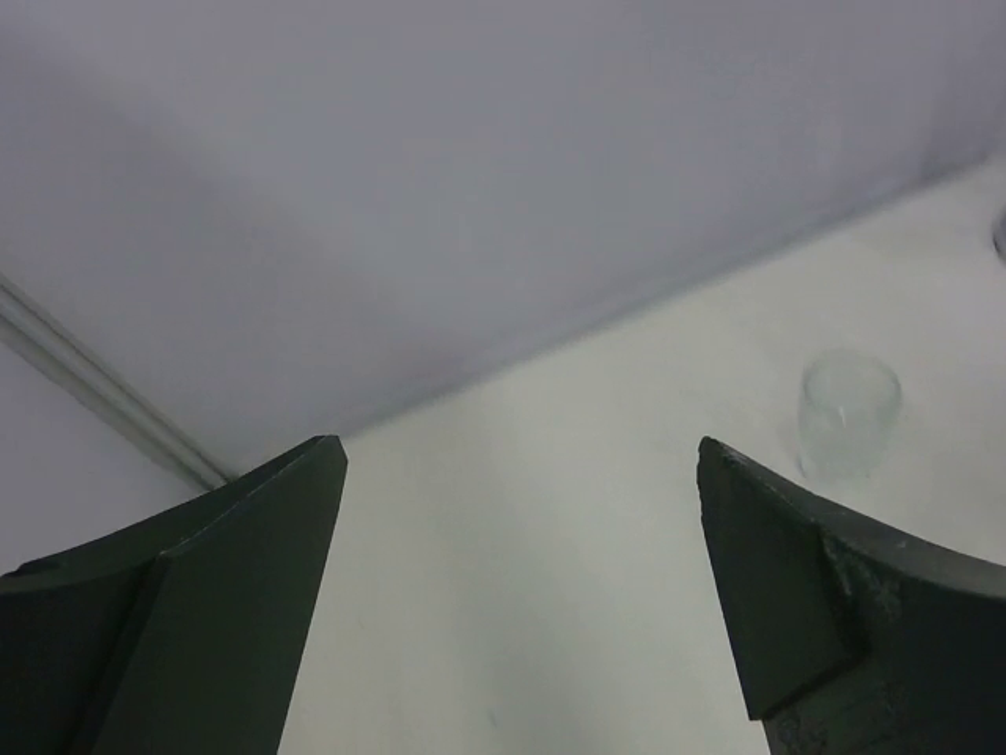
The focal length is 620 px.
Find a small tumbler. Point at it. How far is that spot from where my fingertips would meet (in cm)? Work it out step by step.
Where the fingertips would meet: pixel (514, 457), depth ≈ 14.9 cm
Small tumbler: pixel (851, 400), depth ≈ 51.9 cm
Ahead = object depth - fingertip depth = 51.9 - 14.9 = 37.0 cm
Right of the fingertips ≈ 28.9 cm
Down from the fingertips ≈ -0.1 cm
Total distance = √(ahead² + right² + down²) = √(37.0² + 28.9² + (-0.1)²) = 46.9 cm
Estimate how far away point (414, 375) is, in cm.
75.4
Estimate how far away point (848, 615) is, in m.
0.079
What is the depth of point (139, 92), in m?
0.465
